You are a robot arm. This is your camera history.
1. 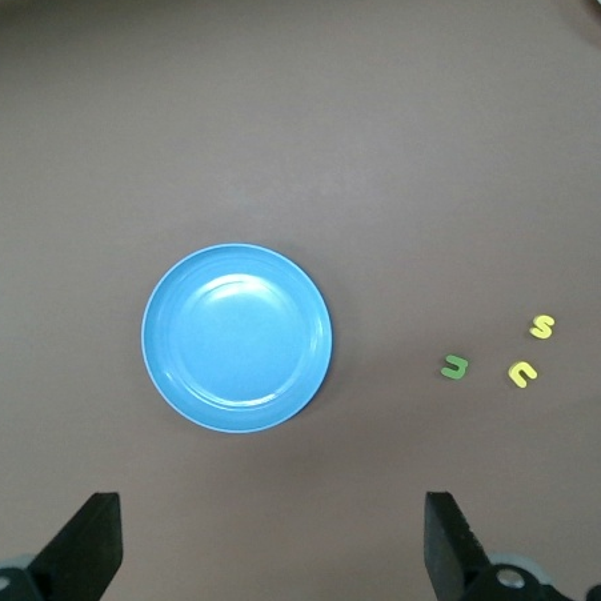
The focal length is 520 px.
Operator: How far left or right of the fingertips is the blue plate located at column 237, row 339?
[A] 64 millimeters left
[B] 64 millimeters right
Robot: A
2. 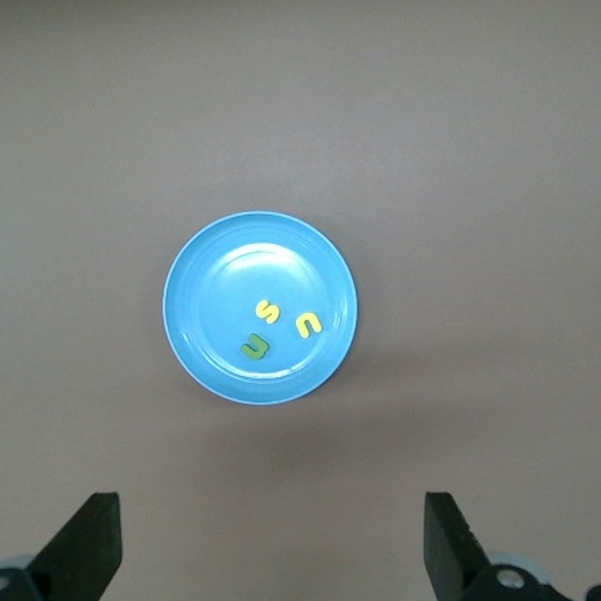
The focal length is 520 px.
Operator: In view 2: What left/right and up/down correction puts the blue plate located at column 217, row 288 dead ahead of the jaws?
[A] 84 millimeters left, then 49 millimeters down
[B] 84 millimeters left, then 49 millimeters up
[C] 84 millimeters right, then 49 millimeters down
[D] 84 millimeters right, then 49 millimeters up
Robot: B
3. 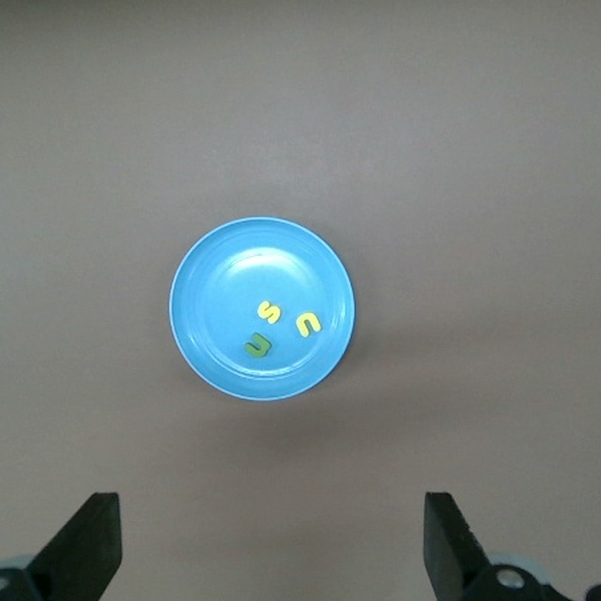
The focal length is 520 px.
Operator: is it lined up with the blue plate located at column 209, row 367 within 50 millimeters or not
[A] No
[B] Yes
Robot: A
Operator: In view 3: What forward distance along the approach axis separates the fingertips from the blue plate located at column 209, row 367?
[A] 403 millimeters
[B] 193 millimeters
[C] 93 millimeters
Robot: A
